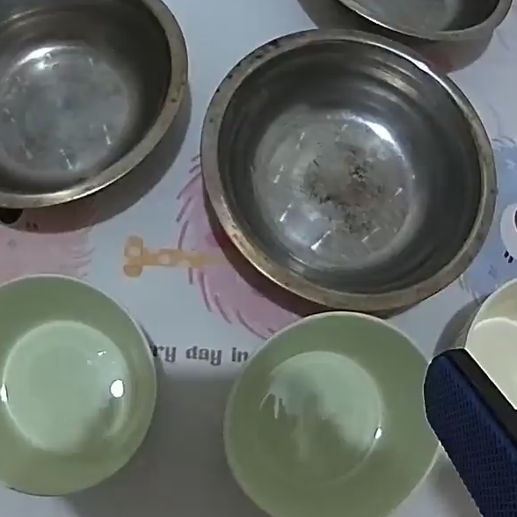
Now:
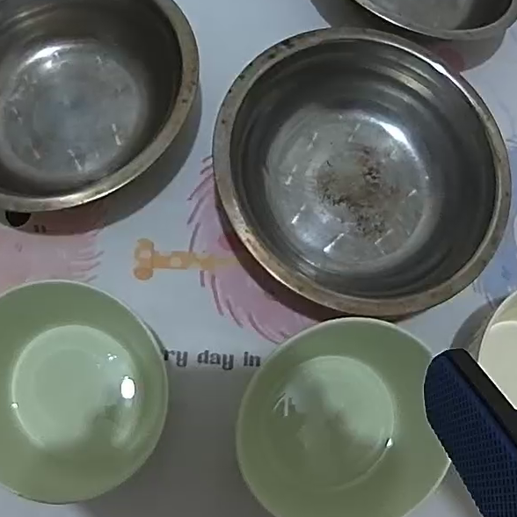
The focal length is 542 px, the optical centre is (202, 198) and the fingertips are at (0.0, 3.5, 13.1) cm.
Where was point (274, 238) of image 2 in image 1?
[262, 235]
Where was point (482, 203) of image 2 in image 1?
[468, 201]
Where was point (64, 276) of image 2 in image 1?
[54, 272]
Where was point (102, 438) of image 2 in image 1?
[93, 434]
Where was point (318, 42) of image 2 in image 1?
[306, 43]
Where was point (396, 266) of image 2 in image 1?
[384, 263]
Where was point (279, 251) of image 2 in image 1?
[267, 248]
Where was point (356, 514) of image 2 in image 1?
[346, 509]
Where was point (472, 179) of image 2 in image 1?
[458, 178]
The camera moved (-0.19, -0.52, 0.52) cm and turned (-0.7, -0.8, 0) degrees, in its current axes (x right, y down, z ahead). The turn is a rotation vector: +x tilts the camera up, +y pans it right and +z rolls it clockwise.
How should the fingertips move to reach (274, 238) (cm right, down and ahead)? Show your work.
Same point in image 1: (262, 235)
Lens distortion: too large to triangulate
Estimated depth ≈ 32.8 cm
Right of the camera = (x - centre x) * depth / focal length = (274 - 202) * 32.8 / 542 = 4.4 cm
Down from the camera = (y - centre y) * depth / focal length = (238 - 198) * 32.8 / 542 = 2.4 cm
From the fingertips = (right, down, depth) - fingertips = (4.4, 2.4, 32.8) - (0.0, 3.5, 13.1) = (4.4, -1.1, 19.7) cm
Between the fingers? no
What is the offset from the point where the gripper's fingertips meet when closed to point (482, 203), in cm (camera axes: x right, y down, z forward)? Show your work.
Same point in image 1: (468, 201)
Lens distortion: too large to triangulate
Estimated depth ≈ 30.2 cm
Right of the camera ≈ 17.2 cm
Down from the camera ≈ 0.3 cm
From the fingertips = (right, down, depth) - fingertips = (17.2, 0.3, 30.2) - (0.0, 3.5, 13.1) = (17.2, -3.2, 17.1) cm
Between the fingers? no
